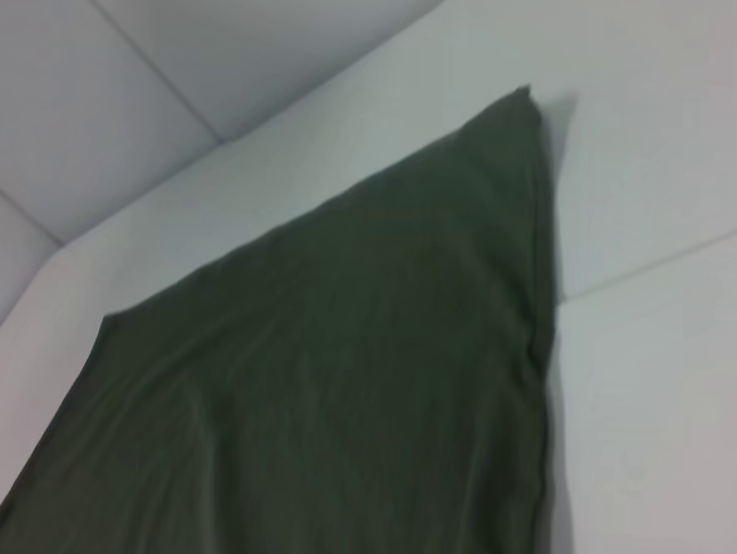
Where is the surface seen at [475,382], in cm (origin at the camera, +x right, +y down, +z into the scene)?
(5.4, 5.3, 38.6)

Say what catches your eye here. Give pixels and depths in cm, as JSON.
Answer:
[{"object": "shirt", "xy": [338, 383], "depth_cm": 46.2}]

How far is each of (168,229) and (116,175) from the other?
231 millimetres

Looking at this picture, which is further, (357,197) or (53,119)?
(53,119)

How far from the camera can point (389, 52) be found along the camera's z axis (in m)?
0.882

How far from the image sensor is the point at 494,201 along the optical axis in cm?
50.1

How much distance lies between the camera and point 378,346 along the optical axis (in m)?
0.465

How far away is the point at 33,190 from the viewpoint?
1.154 metres

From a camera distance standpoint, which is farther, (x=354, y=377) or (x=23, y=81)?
(x=23, y=81)

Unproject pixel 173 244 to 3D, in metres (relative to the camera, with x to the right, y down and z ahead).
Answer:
(-0.224, -0.038, 0.876)

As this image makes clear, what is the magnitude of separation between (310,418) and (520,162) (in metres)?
0.221

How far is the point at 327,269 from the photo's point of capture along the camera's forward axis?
583 millimetres

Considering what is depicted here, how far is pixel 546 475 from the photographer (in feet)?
1.057

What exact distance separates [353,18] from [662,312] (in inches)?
25.80

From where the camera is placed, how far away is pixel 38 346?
0.921 meters

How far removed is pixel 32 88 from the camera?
1.025m

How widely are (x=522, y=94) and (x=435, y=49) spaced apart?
0.242 metres
